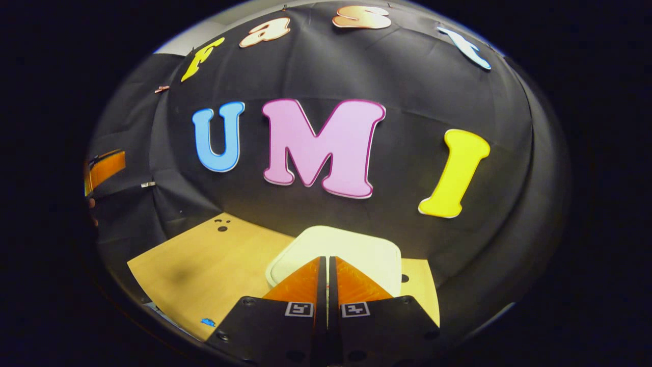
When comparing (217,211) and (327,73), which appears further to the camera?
(217,211)

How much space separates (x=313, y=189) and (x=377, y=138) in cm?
25.7

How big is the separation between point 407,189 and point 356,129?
235 mm

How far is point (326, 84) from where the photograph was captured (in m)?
0.361

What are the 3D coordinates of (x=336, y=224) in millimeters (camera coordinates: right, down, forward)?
(36, 143, 561)

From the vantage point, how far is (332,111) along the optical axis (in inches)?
15.29

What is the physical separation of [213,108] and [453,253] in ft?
3.785

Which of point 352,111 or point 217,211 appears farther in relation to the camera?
point 217,211

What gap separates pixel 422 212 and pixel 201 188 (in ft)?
3.259

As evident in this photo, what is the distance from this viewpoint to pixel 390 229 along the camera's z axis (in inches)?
20.14

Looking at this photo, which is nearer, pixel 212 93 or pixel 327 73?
pixel 327 73

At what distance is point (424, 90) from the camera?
29.3cm

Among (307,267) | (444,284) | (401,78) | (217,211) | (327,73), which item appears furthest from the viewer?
(217,211)

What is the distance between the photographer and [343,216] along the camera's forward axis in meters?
0.533

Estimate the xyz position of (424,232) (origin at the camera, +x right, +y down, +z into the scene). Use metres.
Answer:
(0.337, 0.172, 0.476)

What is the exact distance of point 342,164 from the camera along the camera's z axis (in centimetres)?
44.3

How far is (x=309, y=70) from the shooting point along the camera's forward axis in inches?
13.83

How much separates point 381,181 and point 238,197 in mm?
574

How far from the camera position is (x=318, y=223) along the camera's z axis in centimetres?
58.3

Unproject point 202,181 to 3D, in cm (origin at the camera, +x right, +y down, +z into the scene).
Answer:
(-62.7, -3.8, 64.8)

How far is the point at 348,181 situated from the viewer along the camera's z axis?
1.512 ft

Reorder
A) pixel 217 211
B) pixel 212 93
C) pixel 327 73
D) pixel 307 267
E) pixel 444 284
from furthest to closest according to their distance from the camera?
pixel 217 211 → pixel 444 284 → pixel 212 93 → pixel 327 73 → pixel 307 267

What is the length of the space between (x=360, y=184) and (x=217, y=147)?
21.66 inches
